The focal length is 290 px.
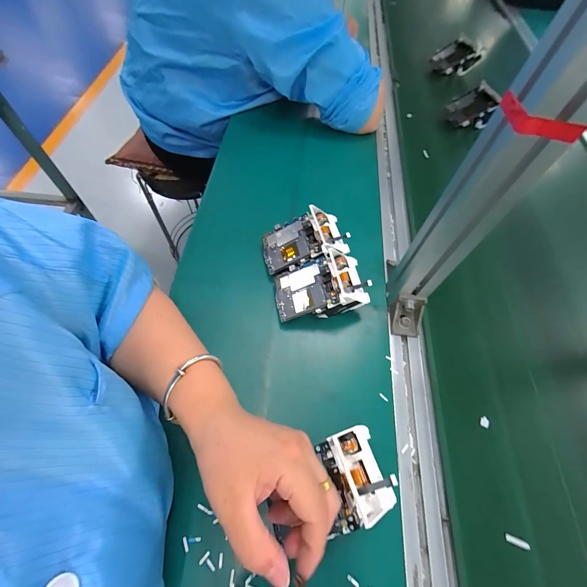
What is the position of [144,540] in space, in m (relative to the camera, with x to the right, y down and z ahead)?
(-0.104, 0.173, 0.206)

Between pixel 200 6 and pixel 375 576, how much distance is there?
818mm

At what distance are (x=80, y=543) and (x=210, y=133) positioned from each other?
2.282ft

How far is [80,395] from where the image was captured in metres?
0.177

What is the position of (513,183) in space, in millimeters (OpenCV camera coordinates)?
(164, -82, 219)

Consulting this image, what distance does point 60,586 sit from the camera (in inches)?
6.31

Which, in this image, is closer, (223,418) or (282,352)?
(223,418)

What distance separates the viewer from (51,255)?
0.212 metres

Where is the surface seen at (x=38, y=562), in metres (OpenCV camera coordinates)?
(-0.133, 0.140, 0.153)

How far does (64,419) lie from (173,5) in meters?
0.684

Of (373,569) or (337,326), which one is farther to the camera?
(337,326)

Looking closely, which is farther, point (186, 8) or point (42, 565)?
point (186, 8)

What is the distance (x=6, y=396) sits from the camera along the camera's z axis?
0.500 feet

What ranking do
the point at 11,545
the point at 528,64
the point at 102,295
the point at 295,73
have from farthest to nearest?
the point at 295,73
the point at 102,295
the point at 528,64
the point at 11,545

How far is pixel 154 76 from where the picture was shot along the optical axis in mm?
603

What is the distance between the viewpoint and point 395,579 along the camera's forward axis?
10.74 inches

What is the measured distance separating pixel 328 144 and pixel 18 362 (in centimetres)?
56.0

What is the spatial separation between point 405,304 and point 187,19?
24.70 inches

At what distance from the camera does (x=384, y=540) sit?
0.287 meters

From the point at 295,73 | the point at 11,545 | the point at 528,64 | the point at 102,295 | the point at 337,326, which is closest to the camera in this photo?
the point at 11,545

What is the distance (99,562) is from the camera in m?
0.177

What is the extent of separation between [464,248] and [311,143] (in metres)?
0.396

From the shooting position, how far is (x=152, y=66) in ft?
1.946
